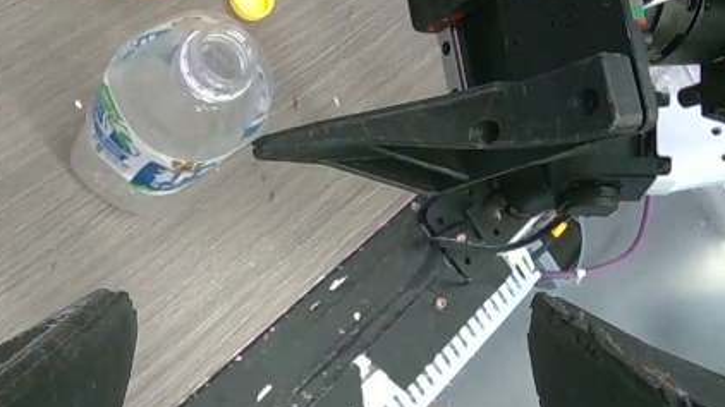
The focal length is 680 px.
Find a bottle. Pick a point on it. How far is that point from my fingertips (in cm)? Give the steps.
Where the fingertips would meet: at (331, 309), depth: about 14.9 cm
Bottle: at (186, 90), depth: about 27.3 cm
Ahead = object depth - fingertip depth = 27.3 - 14.9 = 12.4 cm
Right of the fingertips: about -6.2 cm
Down from the fingertips: about -7.4 cm
Distance = sqrt(ahead^2 + right^2 + down^2) = sqrt(12.4^2 + (-6.2)^2 + (-7.4)^2) = 15.7 cm
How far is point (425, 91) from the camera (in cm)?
55.6
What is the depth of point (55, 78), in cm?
41.8
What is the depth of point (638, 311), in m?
0.639
